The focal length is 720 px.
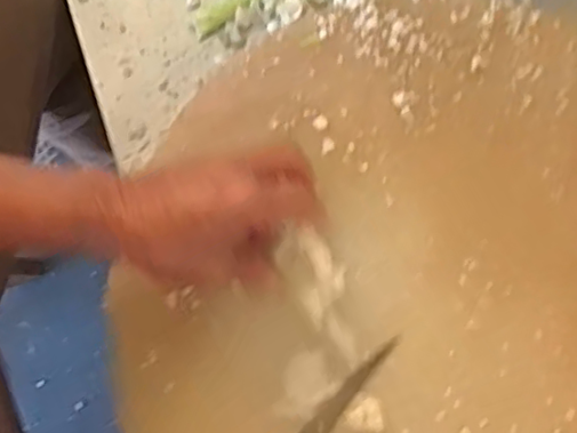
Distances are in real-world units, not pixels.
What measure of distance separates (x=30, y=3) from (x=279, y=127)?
0.681ft

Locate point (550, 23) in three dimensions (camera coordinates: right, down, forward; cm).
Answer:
(17.6, -13.1, 48.7)

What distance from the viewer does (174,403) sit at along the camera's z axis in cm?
44.8

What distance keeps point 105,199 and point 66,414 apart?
620 millimetres

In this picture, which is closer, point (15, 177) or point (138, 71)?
point (15, 177)

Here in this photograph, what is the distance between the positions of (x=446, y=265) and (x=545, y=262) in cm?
6.3

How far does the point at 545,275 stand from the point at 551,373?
5.9 cm

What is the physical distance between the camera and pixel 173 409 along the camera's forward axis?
1.467 feet

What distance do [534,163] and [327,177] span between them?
5.31 inches

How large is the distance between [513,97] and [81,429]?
68.4 centimetres

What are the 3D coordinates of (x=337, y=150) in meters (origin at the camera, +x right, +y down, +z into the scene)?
(0.032, -0.044, 0.475)

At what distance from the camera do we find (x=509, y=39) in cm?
48.2

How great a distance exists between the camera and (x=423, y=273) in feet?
1.544

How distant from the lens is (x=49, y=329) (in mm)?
917

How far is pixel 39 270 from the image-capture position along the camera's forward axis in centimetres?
87.9

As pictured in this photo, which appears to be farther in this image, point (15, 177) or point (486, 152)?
point (486, 152)

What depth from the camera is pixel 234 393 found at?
451 millimetres

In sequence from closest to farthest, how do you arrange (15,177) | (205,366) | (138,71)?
(15,177)
(205,366)
(138,71)

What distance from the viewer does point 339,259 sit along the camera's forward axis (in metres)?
0.468

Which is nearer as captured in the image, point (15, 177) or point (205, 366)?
point (15, 177)

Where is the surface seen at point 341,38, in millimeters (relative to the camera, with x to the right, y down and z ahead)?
(35, -121, 478)

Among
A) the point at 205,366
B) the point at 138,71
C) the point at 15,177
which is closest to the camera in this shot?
the point at 15,177

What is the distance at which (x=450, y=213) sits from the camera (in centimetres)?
47.6
